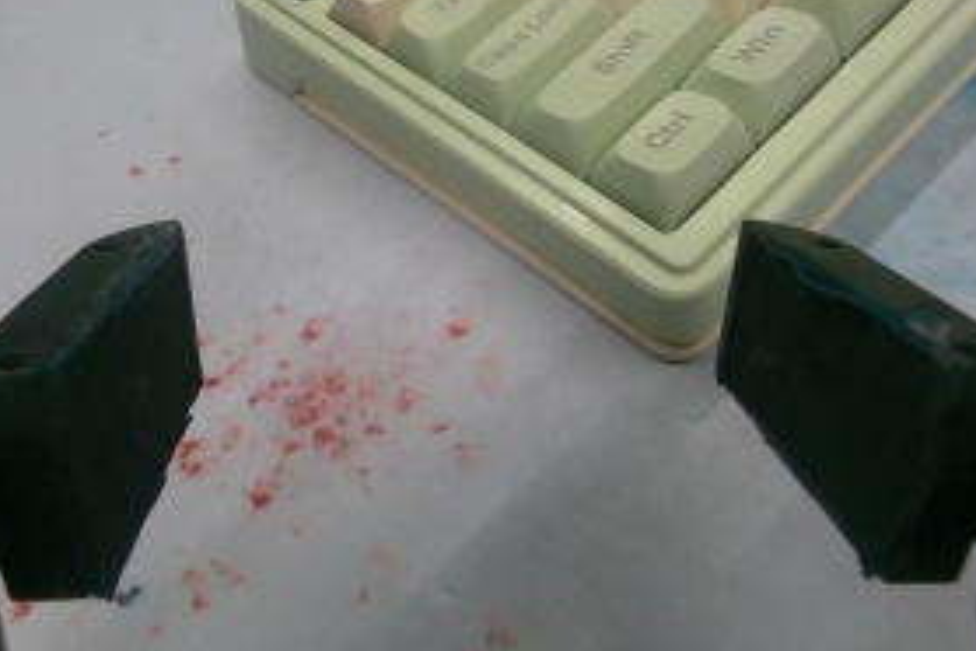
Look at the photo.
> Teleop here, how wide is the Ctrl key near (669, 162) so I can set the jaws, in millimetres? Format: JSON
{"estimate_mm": 23}
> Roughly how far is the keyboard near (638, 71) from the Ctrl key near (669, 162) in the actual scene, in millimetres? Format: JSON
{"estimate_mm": 21}
